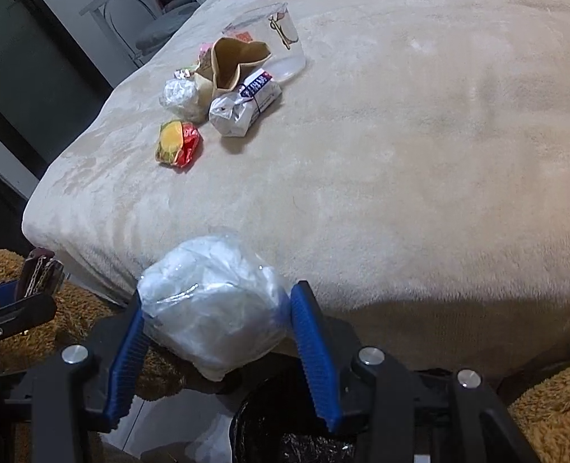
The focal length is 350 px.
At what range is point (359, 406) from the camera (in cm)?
6.8

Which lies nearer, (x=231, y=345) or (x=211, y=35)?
(x=231, y=345)

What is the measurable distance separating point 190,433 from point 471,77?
755 mm

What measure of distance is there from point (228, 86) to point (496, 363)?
334 mm

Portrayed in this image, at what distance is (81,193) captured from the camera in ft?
1.219

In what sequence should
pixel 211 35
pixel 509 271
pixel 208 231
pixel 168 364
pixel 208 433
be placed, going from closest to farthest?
pixel 509 271 → pixel 208 231 → pixel 168 364 → pixel 211 35 → pixel 208 433

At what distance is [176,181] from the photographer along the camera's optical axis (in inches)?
12.28

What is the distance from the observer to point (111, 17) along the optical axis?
1.262m

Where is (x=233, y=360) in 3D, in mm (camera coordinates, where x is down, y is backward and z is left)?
(46, -115, 17)

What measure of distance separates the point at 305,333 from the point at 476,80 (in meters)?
0.250

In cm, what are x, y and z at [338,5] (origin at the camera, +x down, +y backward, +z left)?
(-31.0, -40.4, -9.0)

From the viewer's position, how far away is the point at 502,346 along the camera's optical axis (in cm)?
20.5

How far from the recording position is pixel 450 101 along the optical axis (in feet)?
0.763

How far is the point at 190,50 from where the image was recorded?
0.512m

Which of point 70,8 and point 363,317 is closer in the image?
point 363,317

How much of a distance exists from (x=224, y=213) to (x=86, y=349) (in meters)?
0.204

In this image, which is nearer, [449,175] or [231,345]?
[231,345]

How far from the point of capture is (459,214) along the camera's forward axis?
0.192m

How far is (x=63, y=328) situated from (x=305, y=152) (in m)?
0.317

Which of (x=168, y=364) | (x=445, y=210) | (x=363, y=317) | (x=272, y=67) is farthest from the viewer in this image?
(x=168, y=364)

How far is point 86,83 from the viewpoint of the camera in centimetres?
148.9

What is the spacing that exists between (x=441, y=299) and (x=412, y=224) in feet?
0.163

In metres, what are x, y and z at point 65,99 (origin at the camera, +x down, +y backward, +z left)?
(-0.671, -1.394, 1.093)
